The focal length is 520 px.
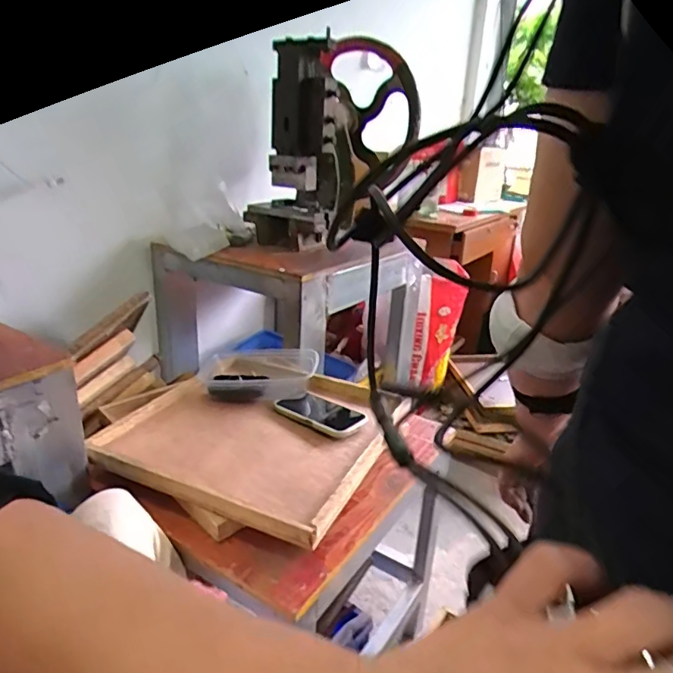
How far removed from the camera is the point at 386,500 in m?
0.779

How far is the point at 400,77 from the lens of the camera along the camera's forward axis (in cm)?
126.5

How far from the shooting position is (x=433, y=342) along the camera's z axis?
1.648m

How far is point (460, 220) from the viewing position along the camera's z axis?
6.070 ft

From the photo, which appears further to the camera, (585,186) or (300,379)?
(300,379)

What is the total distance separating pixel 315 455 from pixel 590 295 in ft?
1.912

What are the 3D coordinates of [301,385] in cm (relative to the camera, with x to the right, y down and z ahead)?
(-6.5, 9.0, 96.0)

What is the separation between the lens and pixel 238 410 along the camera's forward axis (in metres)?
0.942

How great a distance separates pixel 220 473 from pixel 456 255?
1299 mm

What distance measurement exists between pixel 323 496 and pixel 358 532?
7.4 centimetres

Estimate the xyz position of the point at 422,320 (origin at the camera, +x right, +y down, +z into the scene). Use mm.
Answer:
(264, -50, 1596)

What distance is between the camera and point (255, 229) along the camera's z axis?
4.245 ft

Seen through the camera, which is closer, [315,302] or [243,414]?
[243,414]

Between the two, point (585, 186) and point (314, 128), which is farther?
point (314, 128)

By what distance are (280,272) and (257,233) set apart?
10.54 inches

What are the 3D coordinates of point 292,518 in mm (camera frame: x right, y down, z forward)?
(-57, 234, 669)

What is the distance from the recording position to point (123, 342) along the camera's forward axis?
100.2cm

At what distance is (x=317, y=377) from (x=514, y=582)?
0.851 m

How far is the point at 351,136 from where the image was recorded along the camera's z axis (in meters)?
1.281

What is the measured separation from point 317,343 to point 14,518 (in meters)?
1.010

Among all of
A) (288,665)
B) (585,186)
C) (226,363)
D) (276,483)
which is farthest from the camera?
(226,363)

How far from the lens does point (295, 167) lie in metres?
1.178

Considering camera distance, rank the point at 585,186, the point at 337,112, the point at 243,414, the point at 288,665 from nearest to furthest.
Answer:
the point at 288,665
the point at 585,186
the point at 243,414
the point at 337,112
